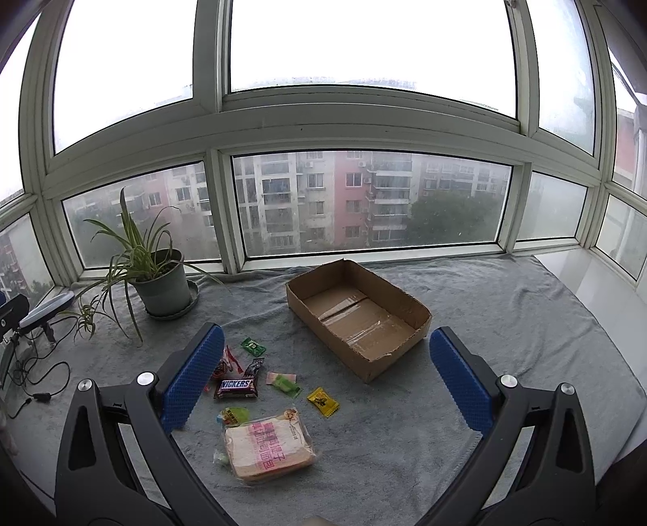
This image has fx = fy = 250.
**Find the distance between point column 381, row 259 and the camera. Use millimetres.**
~669 mm

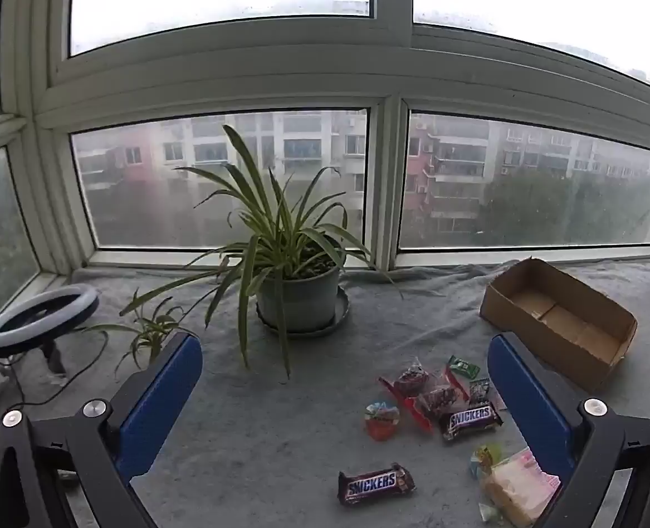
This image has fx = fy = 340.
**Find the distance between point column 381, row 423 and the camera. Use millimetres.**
~367 mm

